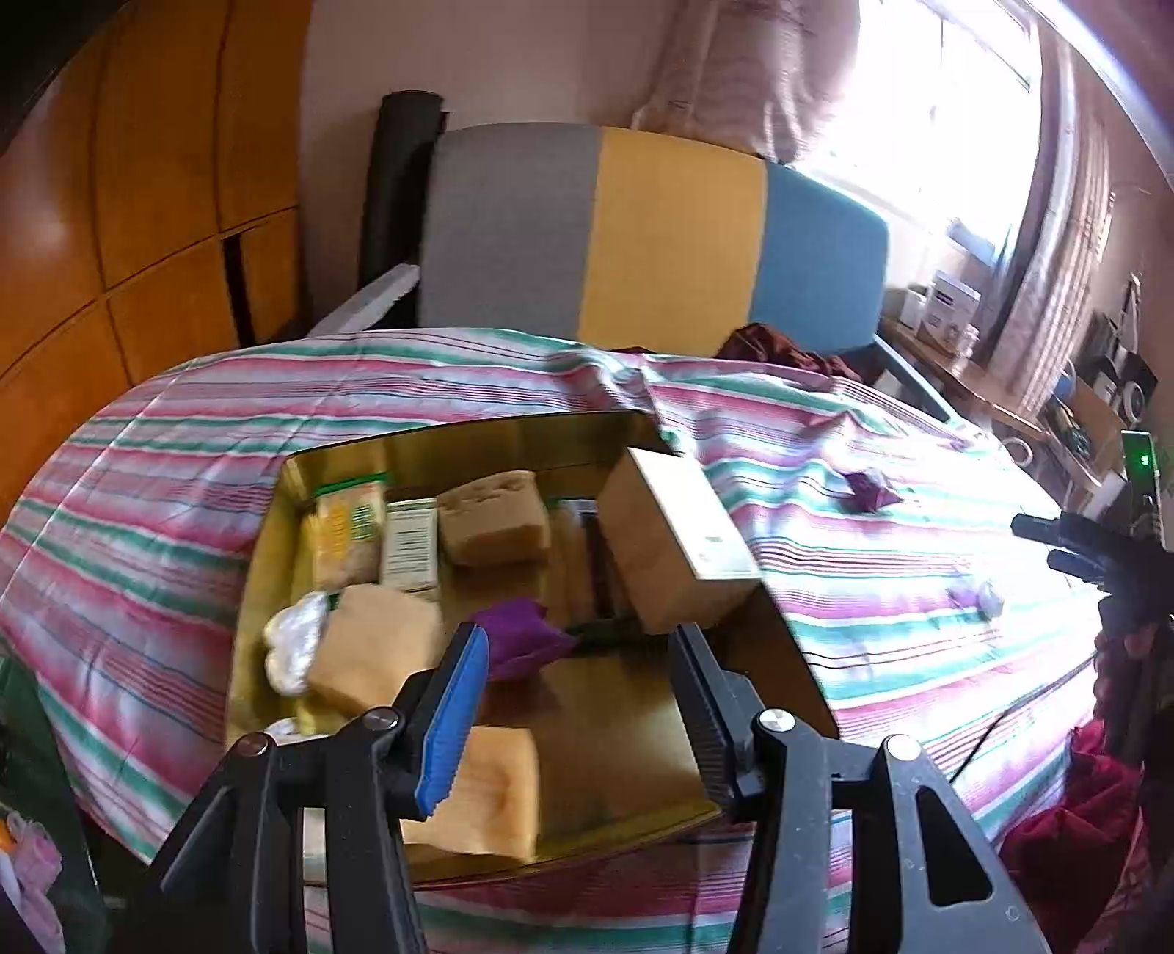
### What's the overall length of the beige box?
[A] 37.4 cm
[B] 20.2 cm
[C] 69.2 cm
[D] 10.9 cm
[D] 10.9 cm

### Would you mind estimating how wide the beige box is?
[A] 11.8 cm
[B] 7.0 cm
[B] 7.0 cm

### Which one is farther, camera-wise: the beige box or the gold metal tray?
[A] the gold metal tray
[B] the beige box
[A] the gold metal tray

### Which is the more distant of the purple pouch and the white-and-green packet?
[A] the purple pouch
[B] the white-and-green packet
[B] the white-and-green packet

